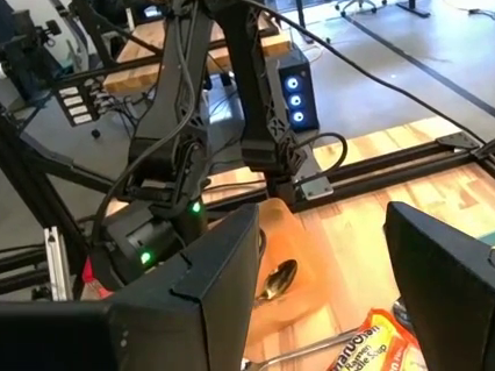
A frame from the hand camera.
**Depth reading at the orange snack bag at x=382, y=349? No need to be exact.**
41 cm.

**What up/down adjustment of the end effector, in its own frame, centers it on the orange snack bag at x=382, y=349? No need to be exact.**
28 cm down.

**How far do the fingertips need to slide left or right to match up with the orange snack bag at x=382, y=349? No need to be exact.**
8 cm right.

